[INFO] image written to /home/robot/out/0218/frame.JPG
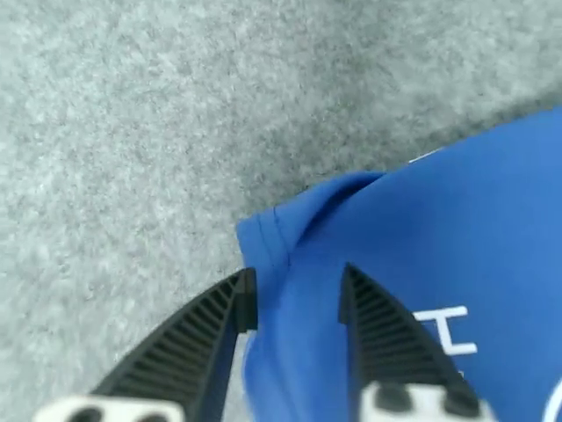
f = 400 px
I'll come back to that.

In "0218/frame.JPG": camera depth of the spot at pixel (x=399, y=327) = 9.8 cm
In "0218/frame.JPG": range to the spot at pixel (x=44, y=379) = 17.8 cm
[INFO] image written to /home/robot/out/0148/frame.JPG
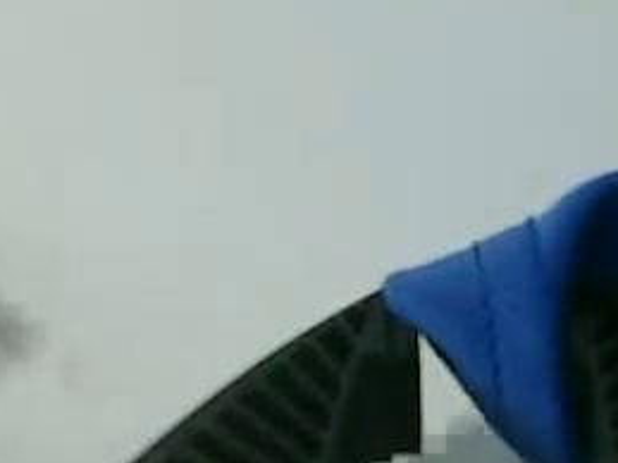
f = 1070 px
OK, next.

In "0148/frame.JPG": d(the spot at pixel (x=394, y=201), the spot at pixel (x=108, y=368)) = 19.1 cm
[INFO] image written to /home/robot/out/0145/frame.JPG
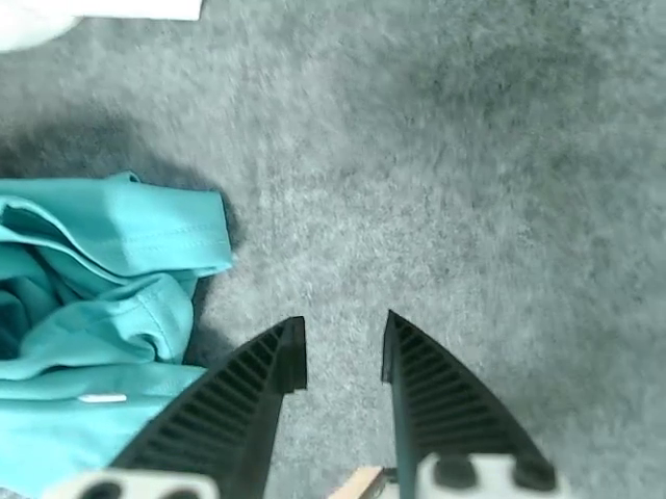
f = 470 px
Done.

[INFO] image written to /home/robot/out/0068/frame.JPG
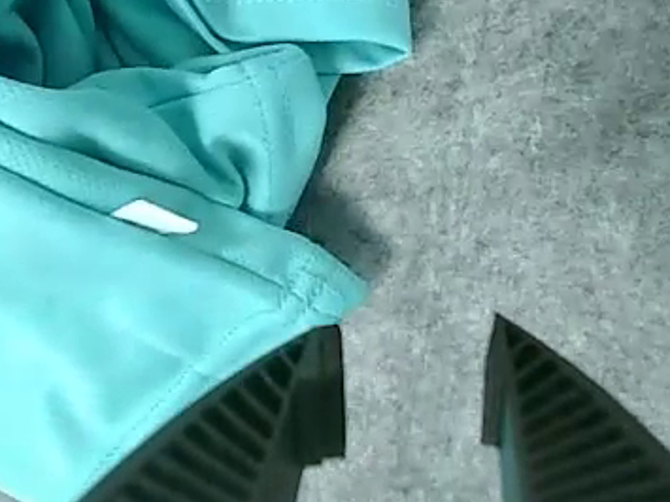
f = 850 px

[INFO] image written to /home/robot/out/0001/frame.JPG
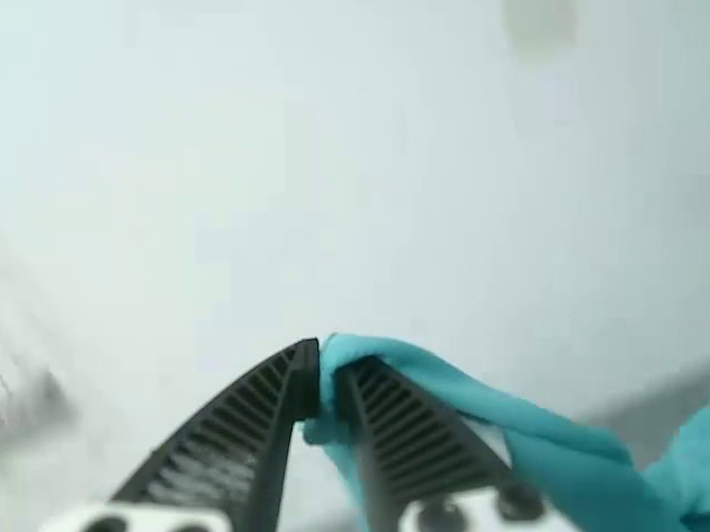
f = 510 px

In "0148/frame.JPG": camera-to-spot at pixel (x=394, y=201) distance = 57.6 cm
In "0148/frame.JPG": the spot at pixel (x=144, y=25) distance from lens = 52.8 cm
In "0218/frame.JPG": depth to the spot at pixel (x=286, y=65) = 16.3 cm
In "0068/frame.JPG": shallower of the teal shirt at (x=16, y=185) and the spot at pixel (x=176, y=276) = the teal shirt at (x=16, y=185)
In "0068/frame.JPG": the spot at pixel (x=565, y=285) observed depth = 22.0 cm
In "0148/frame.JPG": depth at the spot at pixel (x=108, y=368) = 64.1 cm
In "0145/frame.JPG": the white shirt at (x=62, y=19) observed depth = 18.7 cm
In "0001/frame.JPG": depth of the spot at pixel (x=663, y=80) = 45.9 cm
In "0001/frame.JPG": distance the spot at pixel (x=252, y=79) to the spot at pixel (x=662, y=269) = 42.8 cm
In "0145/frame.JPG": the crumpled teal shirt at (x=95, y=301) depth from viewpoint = 19.3 cm
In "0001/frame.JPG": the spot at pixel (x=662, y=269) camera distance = 49.0 cm
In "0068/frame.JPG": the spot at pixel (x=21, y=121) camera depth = 16.7 cm
